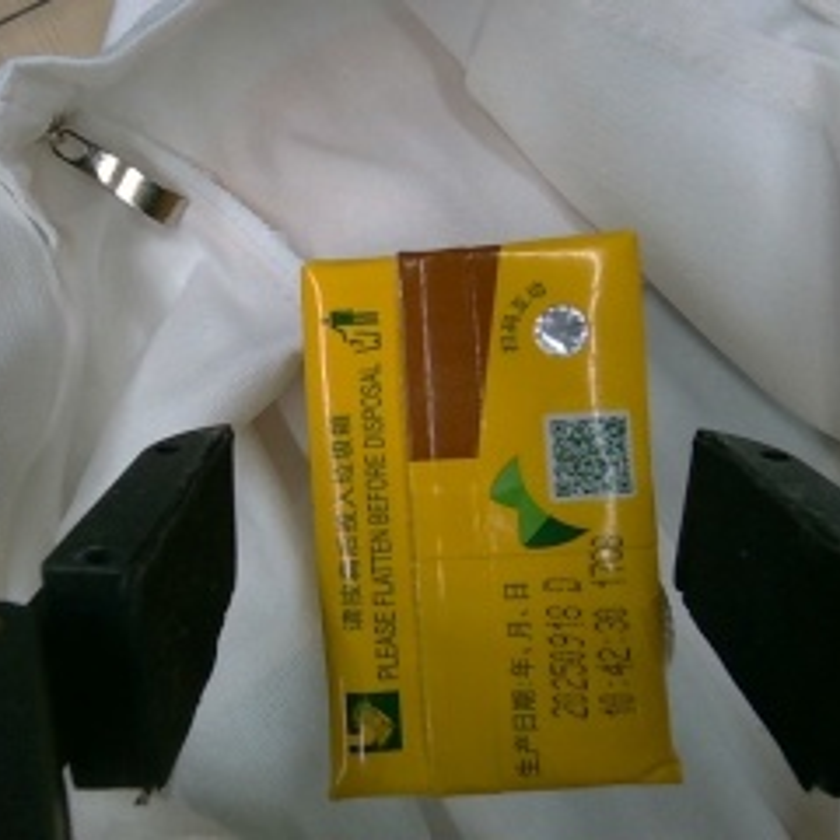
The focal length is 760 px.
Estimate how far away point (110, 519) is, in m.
0.076
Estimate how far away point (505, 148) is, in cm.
18.9
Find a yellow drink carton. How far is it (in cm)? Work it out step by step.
Position in the image: (488, 516)
Endpoints: (464, 248), (508, 789)
Size in the image = sqrt((508 - 464)^2 + (789 - 248)^2) = 543 px
True size: about 6.2 cm
Distance from the camera = focal length * true size / size in the image = 760 * 6.2 / 543 = 8.7 cm
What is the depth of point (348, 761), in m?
0.086
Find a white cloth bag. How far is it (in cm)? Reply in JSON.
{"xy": [764, 194], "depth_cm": 16.7}
